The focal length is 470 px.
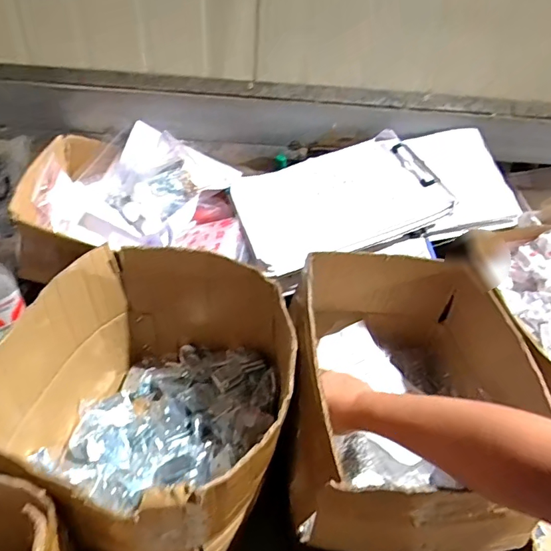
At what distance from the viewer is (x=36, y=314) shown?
532mm

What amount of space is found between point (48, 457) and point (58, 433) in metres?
0.052

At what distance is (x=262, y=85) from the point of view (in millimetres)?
808

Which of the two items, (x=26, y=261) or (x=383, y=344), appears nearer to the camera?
(x=26, y=261)

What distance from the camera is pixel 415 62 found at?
0.806 meters

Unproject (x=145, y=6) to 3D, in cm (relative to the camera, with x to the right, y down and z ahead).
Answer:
(-20.2, -41.6, 73.5)

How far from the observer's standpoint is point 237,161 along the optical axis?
2.860 ft

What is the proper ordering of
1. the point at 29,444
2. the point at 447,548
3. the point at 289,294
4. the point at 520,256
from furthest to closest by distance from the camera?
the point at 520,256, the point at 289,294, the point at 29,444, the point at 447,548

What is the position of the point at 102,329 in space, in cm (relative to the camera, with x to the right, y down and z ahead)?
(-24.7, 7.7, 65.4)

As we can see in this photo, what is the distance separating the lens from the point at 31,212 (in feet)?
2.288

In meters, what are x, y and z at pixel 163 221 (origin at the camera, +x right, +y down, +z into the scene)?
(-0.196, -0.093, 0.814)

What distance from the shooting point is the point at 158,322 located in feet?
2.336

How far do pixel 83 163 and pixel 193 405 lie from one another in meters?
0.495

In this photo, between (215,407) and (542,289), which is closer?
(215,407)

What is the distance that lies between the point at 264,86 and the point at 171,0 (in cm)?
19.0

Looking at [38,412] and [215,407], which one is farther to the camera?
[215,407]

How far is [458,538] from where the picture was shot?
0.473m

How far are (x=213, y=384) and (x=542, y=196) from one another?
858 mm

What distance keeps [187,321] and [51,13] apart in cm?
52.7

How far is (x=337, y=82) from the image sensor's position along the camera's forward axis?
83.4 cm

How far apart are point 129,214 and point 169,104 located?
0.857 ft

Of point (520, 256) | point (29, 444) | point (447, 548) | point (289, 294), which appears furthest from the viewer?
point (520, 256)

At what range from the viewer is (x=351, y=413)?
0.495 meters
